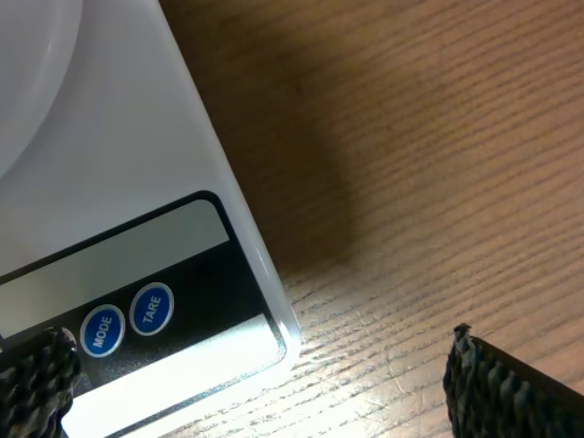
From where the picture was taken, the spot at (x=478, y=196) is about 0.141 m away.
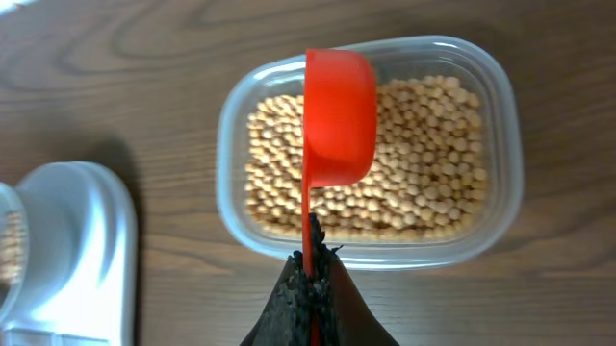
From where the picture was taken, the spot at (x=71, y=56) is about 0.370 m away.
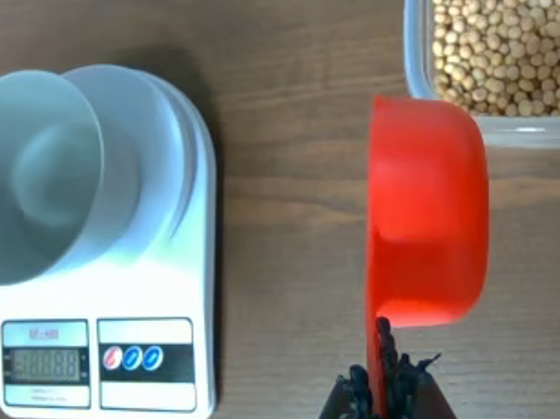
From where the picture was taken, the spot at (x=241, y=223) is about 0.376 m away.
